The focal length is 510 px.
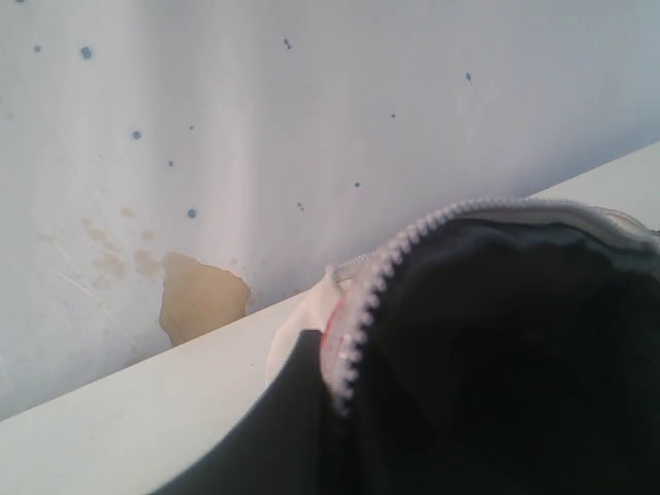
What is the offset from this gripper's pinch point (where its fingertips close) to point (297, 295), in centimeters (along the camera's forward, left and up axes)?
(53.5, 4.1, -5.9)

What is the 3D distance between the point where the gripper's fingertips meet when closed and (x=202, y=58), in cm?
43.4

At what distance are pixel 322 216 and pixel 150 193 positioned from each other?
0.198m

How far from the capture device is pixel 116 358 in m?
0.637

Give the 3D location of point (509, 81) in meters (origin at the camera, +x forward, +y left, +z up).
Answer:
(0.597, -0.212, 0.167)

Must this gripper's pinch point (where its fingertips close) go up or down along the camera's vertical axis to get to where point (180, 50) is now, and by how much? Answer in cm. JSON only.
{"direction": "up", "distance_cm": 19.6}

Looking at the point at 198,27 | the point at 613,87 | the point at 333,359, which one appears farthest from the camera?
the point at 613,87

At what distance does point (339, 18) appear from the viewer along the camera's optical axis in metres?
0.505

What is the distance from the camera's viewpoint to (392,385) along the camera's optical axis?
0.090 metres

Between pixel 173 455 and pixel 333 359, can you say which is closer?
pixel 333 359

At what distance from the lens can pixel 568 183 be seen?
0.663 metres

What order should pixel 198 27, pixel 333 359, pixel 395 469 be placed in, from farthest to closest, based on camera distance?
pixel 198 27
pixel 333 359
pixel 395 469

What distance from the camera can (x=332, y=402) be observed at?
8.9cm

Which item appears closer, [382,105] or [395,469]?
[395,469]

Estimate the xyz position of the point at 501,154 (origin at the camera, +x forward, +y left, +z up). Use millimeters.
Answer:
(645, -220, 89)

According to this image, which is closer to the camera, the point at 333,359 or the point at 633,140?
the point at 333,359

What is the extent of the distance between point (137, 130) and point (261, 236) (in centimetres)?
18.3

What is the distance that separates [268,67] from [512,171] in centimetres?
34.7

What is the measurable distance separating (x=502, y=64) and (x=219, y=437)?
0.505 metres

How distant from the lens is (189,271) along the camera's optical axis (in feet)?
1.980

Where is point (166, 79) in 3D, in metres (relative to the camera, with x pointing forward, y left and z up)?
(0.491, 0.155, 0.139)

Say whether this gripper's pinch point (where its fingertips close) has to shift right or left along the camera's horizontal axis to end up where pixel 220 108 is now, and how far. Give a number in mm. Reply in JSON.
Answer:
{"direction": "left", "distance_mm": 112}

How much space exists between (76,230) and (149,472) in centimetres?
25.6

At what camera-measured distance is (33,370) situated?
0.613 m

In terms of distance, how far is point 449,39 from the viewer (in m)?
0.549

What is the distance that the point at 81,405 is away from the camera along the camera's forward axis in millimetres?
605

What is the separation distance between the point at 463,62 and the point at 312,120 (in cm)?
18.1
